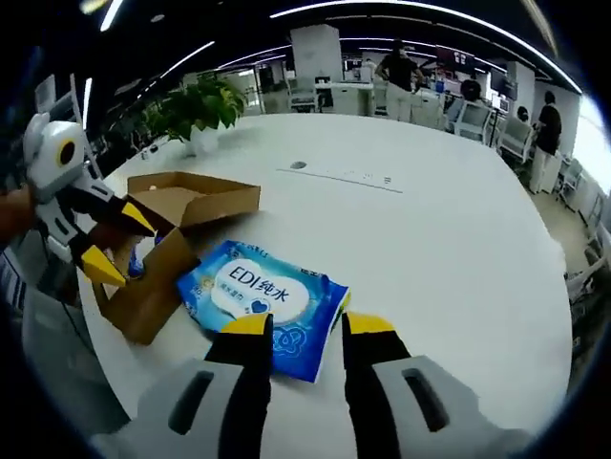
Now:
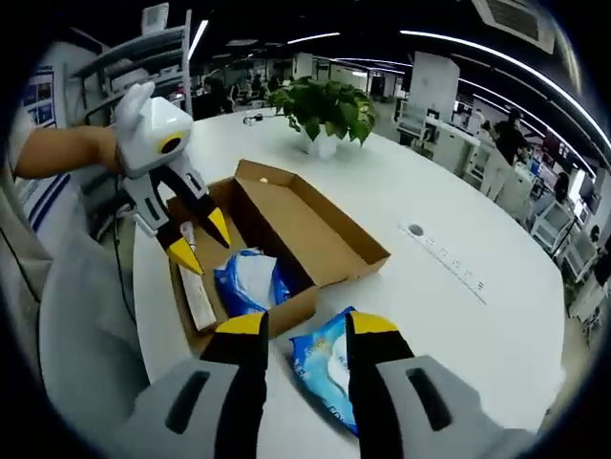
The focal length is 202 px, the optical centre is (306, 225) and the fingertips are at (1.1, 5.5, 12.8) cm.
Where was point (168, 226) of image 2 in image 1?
[78, 238]
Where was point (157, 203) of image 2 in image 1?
[66, 222]
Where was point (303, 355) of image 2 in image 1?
[192, 297]
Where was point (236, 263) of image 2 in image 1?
[135, 250]
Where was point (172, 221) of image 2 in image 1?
[82, 235]
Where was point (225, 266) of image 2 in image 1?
[131, 257]
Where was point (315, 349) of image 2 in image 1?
[203, 289]
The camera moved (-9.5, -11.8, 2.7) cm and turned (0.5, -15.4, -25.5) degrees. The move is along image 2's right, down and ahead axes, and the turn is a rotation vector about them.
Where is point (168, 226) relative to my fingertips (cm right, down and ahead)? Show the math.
Match in image 1: (78, 238)
Lens distortion: too large to triangulate
Estimated depth ~ 17.3 cm
Right of the camera ~ -14.2 cm
Down from the camera ~ 0.0 cm
Offset = (right, down, depth) - fingertips = (-14.2, 0.0, 17.3) - (1.1, 5.5, 12.8) = (-15.3, -5.5, 4.5) cm
Would closing now pinch that exact spot? no
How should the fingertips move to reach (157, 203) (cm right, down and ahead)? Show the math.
Match in image 1: (66, 222)
Lens distortion: too large to triangulate
Estimated depth ~ 16.5 cm
Right of the camera ~ -15.4 cm
Down from the camera ~ -2.3 cm
Offset = (right, down, depth) - fingertips = (-15.4, -2.3, 16.5) - (1.1, 5.5, 12.8) = (-16.5, -7.8, 3.7) cm
Would closing now pinch that exact spot? no
